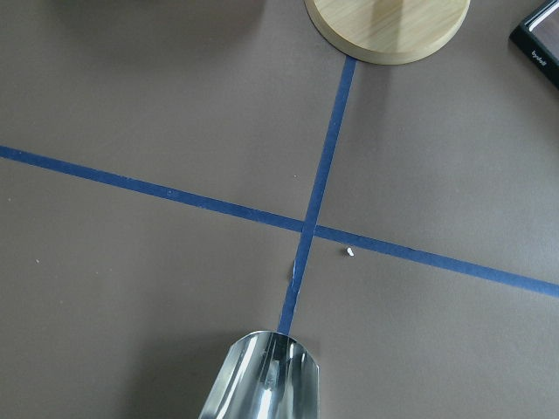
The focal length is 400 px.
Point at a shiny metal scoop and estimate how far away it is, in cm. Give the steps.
Location: (266, 380)
Edges: (217, 375), (318, 375)
Apparent size = 318 - 217 = 101 px
Actual size ~ 7.8 cm
Depth = focal length * actual size / apparent size = 400 * 7.8 / 101 = 30.9 cm
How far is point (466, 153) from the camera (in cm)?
35.0
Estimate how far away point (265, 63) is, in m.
0.361
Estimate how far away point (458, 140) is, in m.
0.352
